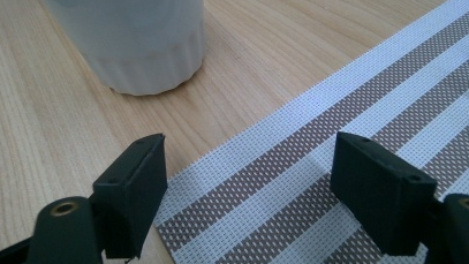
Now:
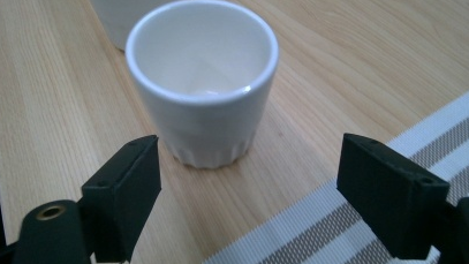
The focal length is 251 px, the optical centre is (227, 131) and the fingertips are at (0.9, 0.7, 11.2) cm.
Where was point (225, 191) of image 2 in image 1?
[171, 119]
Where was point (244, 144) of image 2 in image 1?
[185, 58]
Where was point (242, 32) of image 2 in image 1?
out of view
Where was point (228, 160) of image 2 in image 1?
[172, 84]
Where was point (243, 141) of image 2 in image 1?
[180, 46]
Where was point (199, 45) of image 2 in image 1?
out of view
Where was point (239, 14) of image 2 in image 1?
out of view
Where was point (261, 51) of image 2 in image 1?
out of view
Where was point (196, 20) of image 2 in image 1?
out of view
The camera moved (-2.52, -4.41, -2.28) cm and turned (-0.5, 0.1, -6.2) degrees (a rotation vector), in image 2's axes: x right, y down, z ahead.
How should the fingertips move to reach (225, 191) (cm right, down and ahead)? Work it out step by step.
Match in image 1: (171, 119)
Lens distortion: small
With the camera's turn undone = (171, 119) rotated by (0.5, -0.1, 6.2) degrees = (172, 111)
Disparity in y = 111 − 191 = -80 px
Pixels from centre = 111 − 131 = -20 px
Depth = (focal length × move down − pixels from centre × move ahead) ÷ disparity = (251 × (-4.41) − (-20) × (-2.28)) ÷ (-80) = (-1106.91 − 45.6) ÷ (-80) = -1152.51 ÷ (-80) = 14.4 cm
Right of the camera = (x − centre x) × depth ÷ focal length = (225 − 227) × 14.4 ÷ 251 = -0.1 cm
Down from the camera = (y − centre y) × depth ÷ focal length = (191 − 131) × 14.4 ÷ 251 = 3.4 cm
From the fingertips = (right, down, depth) − fingertips = (-0.1, 3.4, 14.4) − (0.9, 0.7, 11.2) = (-1.0, 2.7, 3.2) cm
Between the fingers? no
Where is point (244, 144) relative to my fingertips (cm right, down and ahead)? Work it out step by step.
Match in image 1: (185, 58)
Lens distortion: small
With the camera's turn undone = (185, 58) rotated by (0.5, -0.1, 6.2) degrees = (193, 51)
Disparity in y = 51 − 144 = -93 px
Pixels from centre = 51 − 131 = -80 px
Depth = (focal length × move down − pixels from centre × move ahead) ÷ disparity = (251 × (-4.41) − (-80) × (-2.28)) ÷ (-93) = (-1106.91 − 182.4) ÷ (-93) = -1289.31 ÷ (-93) = 13.9 cm
Right of the camera = (x − centre x) × depth ÷ focal length = (244 − 227) × 13.9 ÷ 251 = 0.9 cm
Down from the camera = (y − centre y) × depth ÷ focal length = (144 − 131) × 13.9 ÷ 251 = 0.7 cm
From the fingertips = (right, down, depth) − fingertips = (0.9, 0.7, 13.9) − (0.9, 0.7, 11.2) = (0.0, 0.0, 2.7) cm
Between the fingers? no
